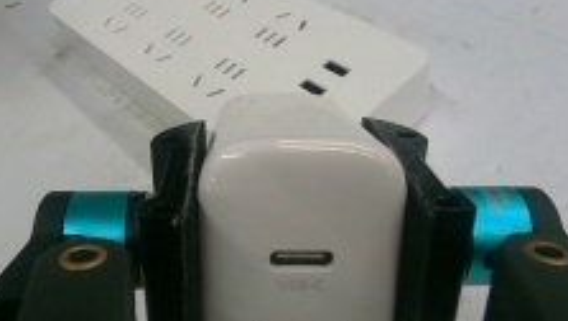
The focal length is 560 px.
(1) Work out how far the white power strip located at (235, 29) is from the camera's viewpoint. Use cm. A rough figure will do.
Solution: About 27 cm
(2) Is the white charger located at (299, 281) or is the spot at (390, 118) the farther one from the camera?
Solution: The spot at (390, 118)
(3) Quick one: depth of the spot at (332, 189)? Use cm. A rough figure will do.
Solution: About 9 cm
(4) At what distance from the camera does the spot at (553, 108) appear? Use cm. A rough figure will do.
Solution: About 24 cm
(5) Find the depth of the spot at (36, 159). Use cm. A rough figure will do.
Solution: About 29 cm
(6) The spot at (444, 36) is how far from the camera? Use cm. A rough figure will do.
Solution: About 28 cm
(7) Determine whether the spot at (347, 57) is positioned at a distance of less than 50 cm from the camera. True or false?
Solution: True
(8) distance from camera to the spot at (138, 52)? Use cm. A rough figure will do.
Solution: About 28 cm
